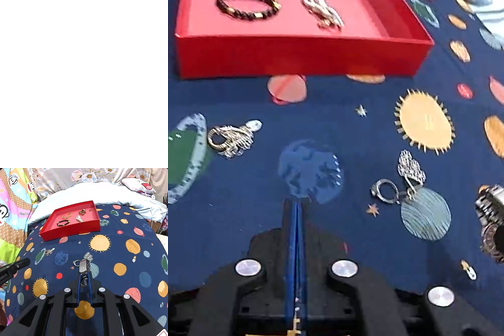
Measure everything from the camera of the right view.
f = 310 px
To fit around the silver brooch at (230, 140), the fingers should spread 0.04m.
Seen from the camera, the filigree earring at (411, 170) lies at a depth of 0.25m.
